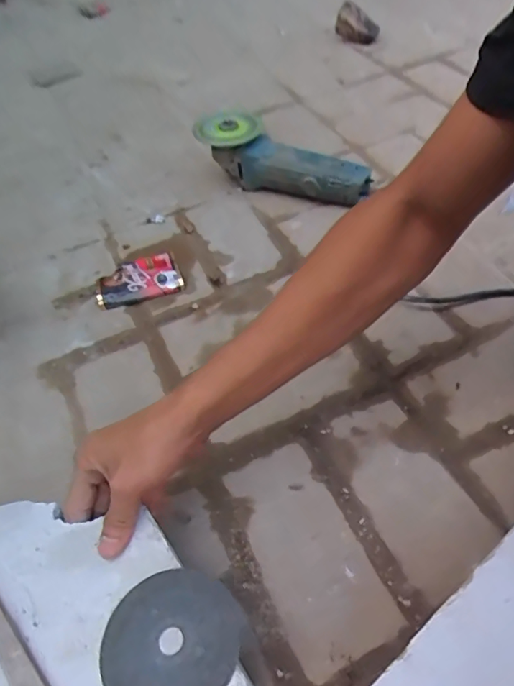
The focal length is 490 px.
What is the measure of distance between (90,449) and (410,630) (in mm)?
278

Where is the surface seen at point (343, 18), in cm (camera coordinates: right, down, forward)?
(16.2, -60.3, 92.3)

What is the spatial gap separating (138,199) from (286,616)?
604mm

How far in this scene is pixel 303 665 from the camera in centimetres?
35.3

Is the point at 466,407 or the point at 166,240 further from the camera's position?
the point at 166,240

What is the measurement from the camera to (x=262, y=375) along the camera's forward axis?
36.8 centimetres

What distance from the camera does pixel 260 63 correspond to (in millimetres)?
1005

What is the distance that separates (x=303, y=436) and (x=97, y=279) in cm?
36.4

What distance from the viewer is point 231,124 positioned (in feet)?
2.289

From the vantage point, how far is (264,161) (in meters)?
0.697

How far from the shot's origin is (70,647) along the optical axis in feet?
1.025

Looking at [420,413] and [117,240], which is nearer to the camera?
[420,413]

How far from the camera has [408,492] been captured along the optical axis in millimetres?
424

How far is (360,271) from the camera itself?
1.216 ft

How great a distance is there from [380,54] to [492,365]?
0.715m

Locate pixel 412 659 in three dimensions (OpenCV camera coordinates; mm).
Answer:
(93, 190, 281)

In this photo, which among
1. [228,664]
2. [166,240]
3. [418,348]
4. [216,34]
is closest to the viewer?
[228,664]

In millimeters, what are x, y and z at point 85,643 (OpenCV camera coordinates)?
(-111, 195, 313)

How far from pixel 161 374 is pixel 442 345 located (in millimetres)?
313

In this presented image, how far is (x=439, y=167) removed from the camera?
0.343 meters

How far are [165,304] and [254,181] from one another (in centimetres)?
23.7

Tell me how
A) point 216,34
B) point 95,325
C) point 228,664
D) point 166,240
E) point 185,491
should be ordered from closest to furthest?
point 228,664 < point 185,491 < point 95,325 < point 166,240 < point 216,34

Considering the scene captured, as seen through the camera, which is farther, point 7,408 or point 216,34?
point 216,34
